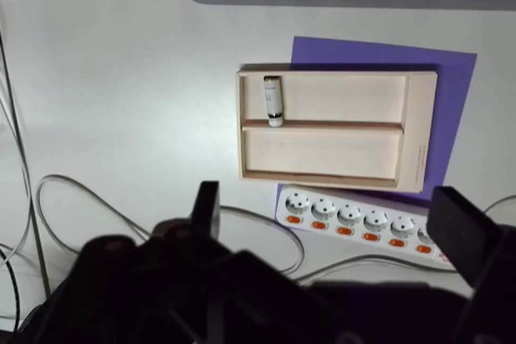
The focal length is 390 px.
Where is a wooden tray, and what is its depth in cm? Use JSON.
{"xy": [419, 131], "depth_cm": 58.6}
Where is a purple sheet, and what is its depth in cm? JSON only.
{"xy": [451, 98], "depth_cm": 57.6}
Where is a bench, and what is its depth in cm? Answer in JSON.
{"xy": [122, 93], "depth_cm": 66.2}
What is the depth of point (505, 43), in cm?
54.1
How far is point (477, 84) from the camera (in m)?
0.56
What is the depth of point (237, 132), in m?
0.63
